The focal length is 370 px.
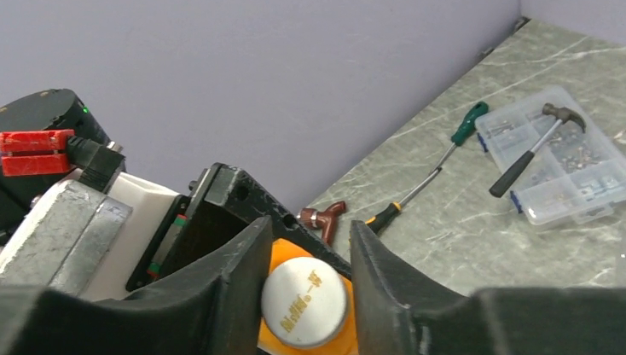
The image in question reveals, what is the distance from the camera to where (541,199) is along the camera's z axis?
475mm

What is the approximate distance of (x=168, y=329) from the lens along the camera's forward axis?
0.06 m

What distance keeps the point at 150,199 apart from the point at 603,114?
637mm

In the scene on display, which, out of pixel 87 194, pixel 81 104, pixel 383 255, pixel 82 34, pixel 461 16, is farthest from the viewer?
pixel 461 16

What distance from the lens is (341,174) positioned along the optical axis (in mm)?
737

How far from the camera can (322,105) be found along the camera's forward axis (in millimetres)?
636

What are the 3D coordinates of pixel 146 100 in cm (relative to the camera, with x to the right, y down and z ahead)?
(-22.6, -10.5, 50.9)

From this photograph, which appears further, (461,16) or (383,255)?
(461,16)

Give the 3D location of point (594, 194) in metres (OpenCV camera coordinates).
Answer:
(0.355, 0.021, 0.452)

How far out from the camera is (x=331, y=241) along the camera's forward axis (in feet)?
2.09

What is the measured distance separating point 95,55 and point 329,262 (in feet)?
1.39

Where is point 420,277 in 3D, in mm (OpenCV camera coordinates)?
(25, 23, 86)

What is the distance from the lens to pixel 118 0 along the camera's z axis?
1.438ft

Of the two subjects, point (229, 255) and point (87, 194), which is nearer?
point (229, 255)

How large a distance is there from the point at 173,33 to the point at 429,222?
1.490ft

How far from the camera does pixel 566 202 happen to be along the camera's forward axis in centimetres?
46.1

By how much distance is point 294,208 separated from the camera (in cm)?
73.1

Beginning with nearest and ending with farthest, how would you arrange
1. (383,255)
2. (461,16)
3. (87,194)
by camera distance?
1. (383,255)
2. (87,194)
3. (461,16)

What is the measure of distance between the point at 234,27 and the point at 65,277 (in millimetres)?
457

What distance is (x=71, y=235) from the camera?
120 mm

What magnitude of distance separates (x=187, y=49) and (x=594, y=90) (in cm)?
61.5

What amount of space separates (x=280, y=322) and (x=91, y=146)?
0.303ft

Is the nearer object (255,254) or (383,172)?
(255,254)
